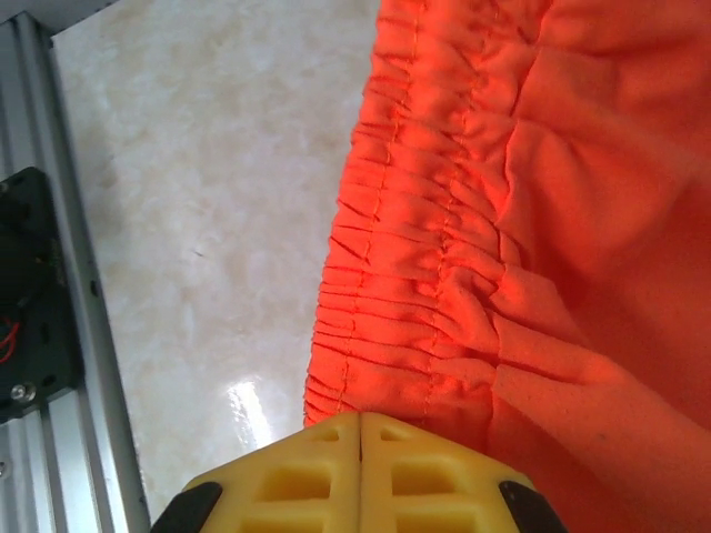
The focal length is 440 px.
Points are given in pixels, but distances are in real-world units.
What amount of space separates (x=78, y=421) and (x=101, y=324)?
65mm

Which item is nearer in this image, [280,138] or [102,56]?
[280,138]

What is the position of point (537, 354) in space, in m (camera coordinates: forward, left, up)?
(0.105, -0.044, -0.020)

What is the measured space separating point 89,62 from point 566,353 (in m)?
0.472

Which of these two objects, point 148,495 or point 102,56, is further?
point 102,56

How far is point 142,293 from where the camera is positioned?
0.304 meters

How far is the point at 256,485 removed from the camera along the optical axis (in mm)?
64

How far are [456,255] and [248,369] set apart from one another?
0.194m

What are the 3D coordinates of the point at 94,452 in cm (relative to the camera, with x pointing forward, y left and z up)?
(27.1, 16.3, -11.4)

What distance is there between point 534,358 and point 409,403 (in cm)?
3.3

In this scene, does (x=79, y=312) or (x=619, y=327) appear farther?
(x=79, y=312)

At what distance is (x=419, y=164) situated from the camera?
116 millimetres

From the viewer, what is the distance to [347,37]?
0.344 m

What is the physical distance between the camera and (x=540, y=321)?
112 millimetres

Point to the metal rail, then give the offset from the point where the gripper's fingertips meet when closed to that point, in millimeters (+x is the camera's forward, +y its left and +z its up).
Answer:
(91,342), offset (205, 182, -14)

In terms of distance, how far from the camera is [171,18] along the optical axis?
1.308 ft

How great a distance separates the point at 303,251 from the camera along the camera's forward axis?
0.947 ft

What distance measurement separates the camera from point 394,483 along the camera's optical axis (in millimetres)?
69
